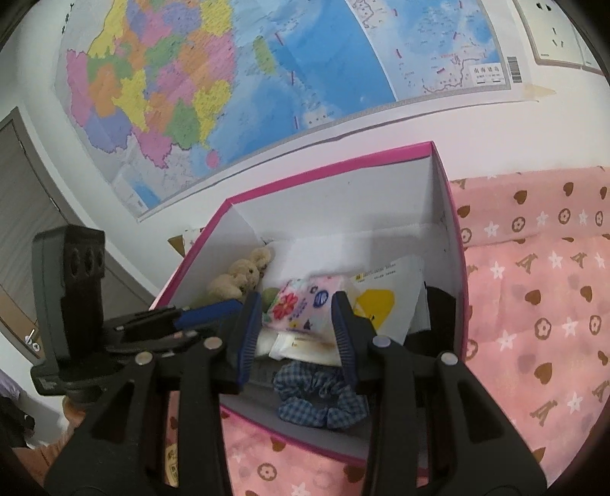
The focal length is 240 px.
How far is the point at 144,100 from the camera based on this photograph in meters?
0.29

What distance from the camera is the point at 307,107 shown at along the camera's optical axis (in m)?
0.23

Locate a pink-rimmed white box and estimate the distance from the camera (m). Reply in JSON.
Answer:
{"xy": [328, 168], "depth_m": 0.245}

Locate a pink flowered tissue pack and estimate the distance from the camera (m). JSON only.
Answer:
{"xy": [301, 305], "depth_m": 0.184}

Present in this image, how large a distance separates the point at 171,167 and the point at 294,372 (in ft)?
1.32

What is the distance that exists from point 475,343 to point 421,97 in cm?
23.2

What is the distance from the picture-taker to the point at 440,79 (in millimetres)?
151

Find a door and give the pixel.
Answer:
(23, 191)

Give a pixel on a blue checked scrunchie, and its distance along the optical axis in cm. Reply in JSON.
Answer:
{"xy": [320, 397], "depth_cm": 16.2}

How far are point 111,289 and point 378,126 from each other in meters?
1.53

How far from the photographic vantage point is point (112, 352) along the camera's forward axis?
99mm

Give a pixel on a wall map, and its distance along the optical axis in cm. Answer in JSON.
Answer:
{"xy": [229, 88], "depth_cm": 23.7}

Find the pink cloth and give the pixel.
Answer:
[534, 286]

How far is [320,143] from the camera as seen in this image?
26.1cm

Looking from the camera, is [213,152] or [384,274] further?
[213,152]

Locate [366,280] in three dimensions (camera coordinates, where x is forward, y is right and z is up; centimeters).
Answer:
(19.8, 6.2, -3.6)

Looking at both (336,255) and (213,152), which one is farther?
(213,152)

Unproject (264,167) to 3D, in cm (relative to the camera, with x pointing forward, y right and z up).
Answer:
(31.8, -4.5, 10.2)

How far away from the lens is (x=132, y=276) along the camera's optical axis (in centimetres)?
120.3

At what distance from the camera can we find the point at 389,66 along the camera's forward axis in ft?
0.54

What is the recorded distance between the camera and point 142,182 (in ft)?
1.55

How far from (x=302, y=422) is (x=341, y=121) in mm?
288

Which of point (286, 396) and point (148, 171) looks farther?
point (148, 171)
